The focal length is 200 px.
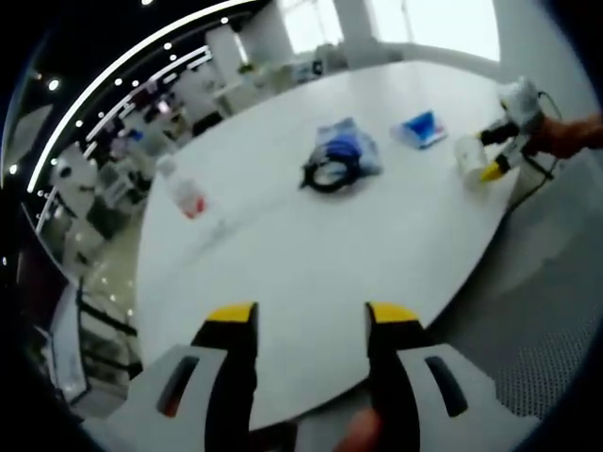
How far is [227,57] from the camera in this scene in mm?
3494

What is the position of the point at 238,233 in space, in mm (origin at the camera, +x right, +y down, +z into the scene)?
(-125, 21, 341)

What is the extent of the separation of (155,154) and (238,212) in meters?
2.300

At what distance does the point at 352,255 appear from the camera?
10.23 inches

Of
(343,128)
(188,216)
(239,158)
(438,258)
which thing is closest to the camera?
(438,258)

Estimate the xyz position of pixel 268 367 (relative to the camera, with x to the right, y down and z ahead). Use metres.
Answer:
(-0.048, 0.174, 0.188)

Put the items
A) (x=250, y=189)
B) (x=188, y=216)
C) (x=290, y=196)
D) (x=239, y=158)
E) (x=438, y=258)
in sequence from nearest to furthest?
(x=438, y=258)
(x=188, y=216)
(x=290, y=196)
(x=250, y=189)
(x=239, y=158)

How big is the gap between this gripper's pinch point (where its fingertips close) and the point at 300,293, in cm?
12.7

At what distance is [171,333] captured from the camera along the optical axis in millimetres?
236

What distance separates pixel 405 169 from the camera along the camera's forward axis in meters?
0.337

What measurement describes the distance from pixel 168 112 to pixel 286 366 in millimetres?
3313

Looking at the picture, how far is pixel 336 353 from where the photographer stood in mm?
185

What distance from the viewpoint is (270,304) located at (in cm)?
24.3

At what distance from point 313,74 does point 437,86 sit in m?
2.065

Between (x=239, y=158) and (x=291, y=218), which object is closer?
(x=291, y=218)

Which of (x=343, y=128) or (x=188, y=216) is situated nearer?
(x=188, y=216)

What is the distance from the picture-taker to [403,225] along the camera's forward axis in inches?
10.50

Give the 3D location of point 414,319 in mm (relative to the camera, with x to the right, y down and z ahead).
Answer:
(49, 47, 77)

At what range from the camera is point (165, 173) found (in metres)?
0.245

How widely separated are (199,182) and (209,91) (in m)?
2.248

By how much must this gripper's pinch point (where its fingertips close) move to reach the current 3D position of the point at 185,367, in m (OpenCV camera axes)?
(-0.042, 0.002, -0.077)

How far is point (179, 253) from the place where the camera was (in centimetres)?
35.0

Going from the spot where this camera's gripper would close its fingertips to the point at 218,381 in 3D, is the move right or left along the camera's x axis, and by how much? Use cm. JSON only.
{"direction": "left", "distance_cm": 2.8}

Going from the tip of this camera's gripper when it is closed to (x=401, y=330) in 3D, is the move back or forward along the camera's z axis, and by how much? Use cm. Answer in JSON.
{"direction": "back", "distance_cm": 5.4}

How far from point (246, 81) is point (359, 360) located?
10.410 feet

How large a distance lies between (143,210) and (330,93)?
120.95 inches

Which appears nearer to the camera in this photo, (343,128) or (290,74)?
(343,128)
